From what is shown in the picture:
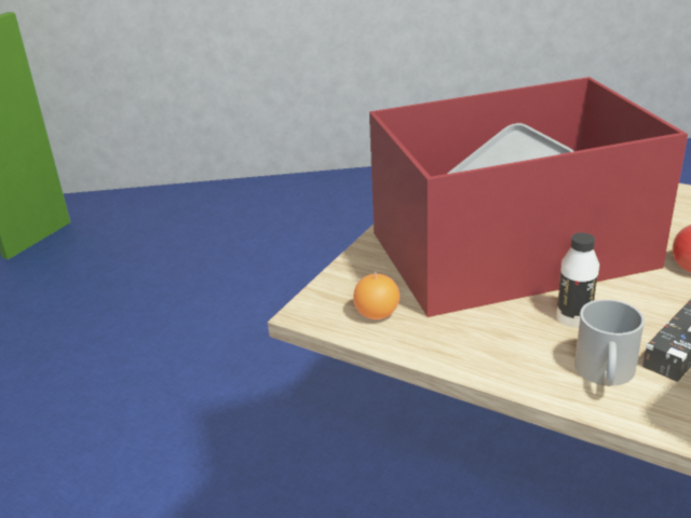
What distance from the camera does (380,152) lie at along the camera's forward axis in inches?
48.60

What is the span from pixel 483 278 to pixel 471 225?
95mm

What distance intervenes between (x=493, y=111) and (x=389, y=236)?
0.880 feet

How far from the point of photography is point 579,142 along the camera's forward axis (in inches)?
54.48

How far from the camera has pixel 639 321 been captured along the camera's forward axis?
1005 mm

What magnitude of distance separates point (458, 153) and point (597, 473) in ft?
3.90

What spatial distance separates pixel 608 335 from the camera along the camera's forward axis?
0.97 metres

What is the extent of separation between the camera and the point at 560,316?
1124 millimetres

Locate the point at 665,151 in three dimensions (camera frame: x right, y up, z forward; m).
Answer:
(0.443, 0.149, 1.121)

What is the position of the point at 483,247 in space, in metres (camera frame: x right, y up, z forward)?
(0.191, 0.016, 1.119)

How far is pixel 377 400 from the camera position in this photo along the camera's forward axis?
2.41 meters

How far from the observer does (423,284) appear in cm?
114.3

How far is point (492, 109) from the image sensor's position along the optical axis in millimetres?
1305

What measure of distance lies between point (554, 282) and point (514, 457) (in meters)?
1.14

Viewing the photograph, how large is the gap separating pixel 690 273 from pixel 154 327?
6.505 ft

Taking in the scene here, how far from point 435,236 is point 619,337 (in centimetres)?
26.8

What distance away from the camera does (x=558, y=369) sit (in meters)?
1.04

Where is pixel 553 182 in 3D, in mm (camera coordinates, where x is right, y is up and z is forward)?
(282, 103, 1096)
